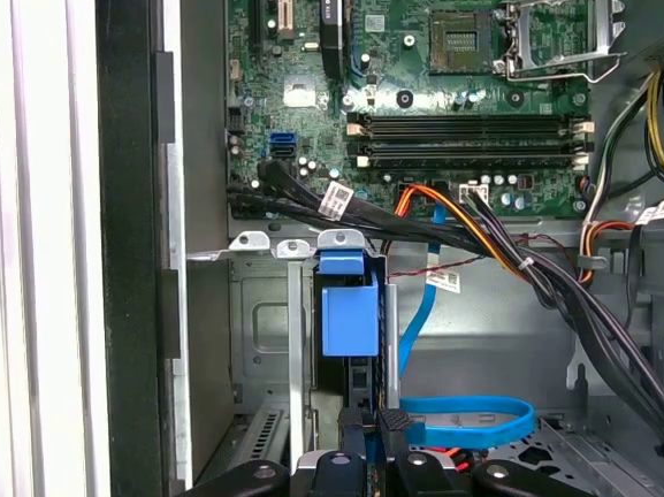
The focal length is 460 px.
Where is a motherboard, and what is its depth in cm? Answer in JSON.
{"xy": [368, 82], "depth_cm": 30.9}
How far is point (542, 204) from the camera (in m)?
0.312
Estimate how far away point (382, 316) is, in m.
0.185
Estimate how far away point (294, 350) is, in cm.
17.6
